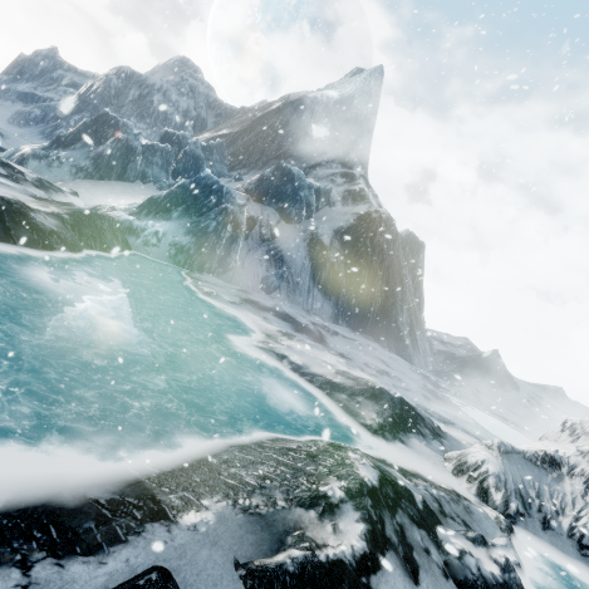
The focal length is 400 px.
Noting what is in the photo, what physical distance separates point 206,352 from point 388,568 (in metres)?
7.50

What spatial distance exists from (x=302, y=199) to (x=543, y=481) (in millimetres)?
26290

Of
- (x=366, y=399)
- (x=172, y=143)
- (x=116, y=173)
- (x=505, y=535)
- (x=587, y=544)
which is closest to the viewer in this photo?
(x=505, y=535)

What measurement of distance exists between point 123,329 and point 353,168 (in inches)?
1548

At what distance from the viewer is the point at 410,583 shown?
187 inches

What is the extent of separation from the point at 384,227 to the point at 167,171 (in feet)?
68.8

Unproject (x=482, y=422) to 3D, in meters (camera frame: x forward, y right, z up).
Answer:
(22.61, 10.49, -7.05)

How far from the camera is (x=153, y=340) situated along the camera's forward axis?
10168 millimetres

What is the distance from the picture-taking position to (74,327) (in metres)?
8.77

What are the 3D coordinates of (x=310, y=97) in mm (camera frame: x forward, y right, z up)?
(51582, 2184, 26066)

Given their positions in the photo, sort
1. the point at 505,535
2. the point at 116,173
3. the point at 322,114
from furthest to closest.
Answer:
the point at 322,114, the point at 116,173, the point at 505,535

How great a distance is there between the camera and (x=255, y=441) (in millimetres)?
7016

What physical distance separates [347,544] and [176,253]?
791 inches

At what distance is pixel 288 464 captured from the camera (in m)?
5.80

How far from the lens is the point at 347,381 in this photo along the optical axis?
1293 cm

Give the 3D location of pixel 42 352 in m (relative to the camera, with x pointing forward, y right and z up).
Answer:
(7.12, -4.40, -0.98)

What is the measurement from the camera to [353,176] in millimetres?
41807

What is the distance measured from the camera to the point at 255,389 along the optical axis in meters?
10.2

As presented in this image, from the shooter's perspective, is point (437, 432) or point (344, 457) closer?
point (344, 457)

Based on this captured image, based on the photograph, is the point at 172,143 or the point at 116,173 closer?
the point at 116,173

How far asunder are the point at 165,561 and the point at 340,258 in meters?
28.8

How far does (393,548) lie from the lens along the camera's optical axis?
5001 mm
